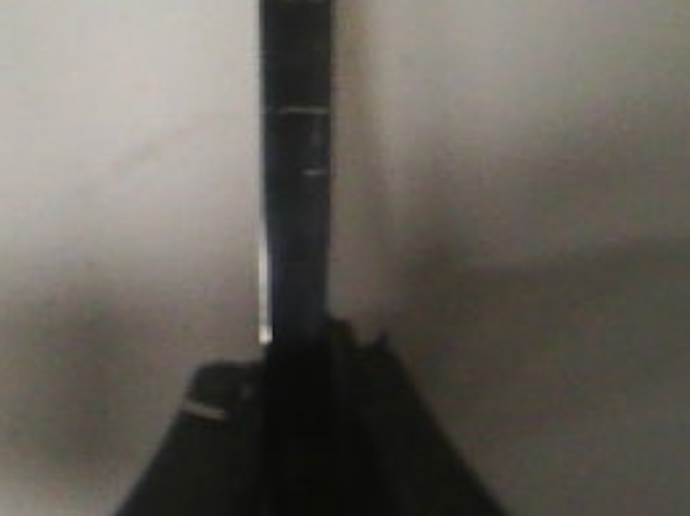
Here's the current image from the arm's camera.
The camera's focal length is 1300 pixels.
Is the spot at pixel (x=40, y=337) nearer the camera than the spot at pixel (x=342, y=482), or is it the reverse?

The spot at pixel (x=342, y=482).

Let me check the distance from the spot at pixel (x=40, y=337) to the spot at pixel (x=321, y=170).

3.5 cm.

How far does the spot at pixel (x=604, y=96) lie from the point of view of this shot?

12.4 cm.

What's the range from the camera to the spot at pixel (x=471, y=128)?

12.6 cm.

